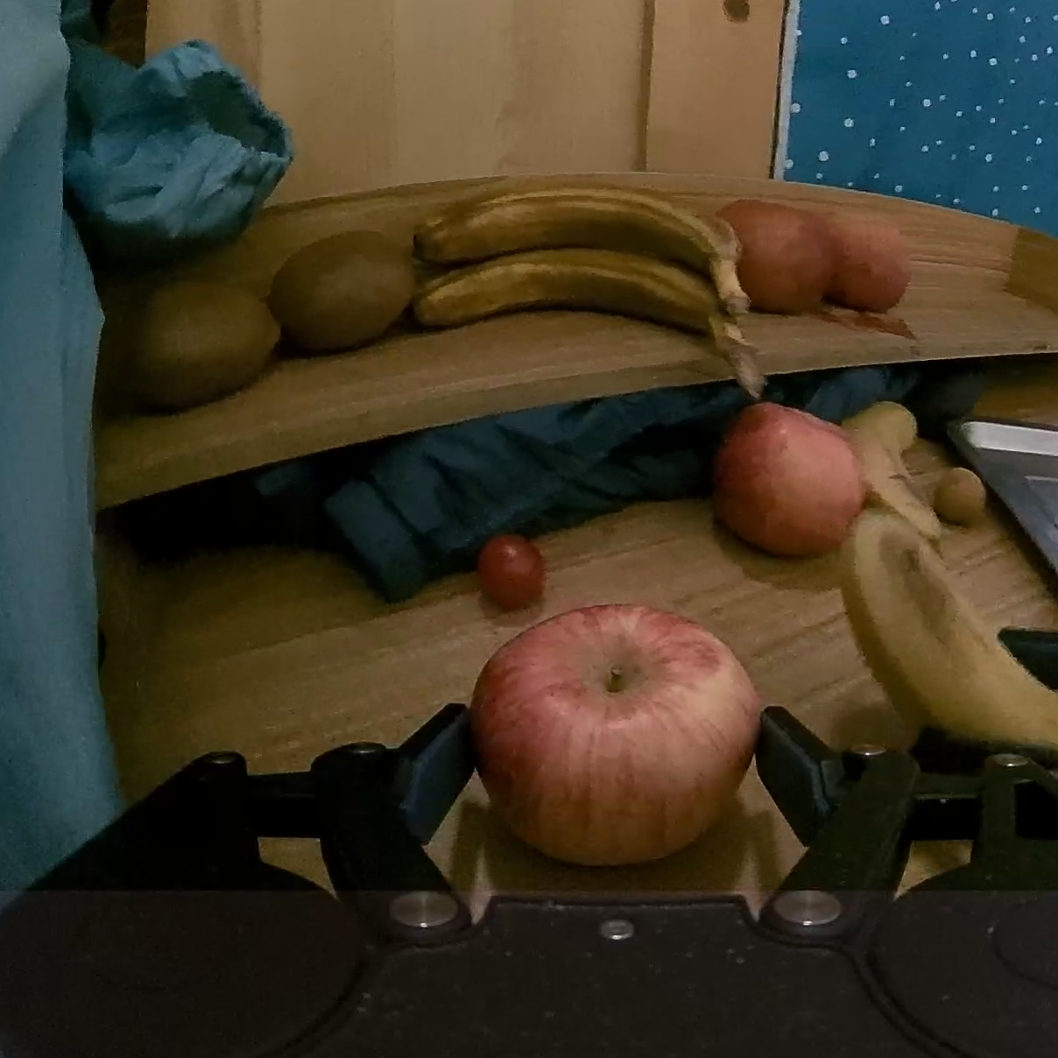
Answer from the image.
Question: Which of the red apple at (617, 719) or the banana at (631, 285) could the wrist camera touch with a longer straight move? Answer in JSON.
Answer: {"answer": "the banana"}

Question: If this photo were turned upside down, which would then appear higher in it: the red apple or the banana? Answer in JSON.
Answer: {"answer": "the red apple"}

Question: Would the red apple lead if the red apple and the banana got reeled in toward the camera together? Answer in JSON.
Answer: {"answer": "yes"}

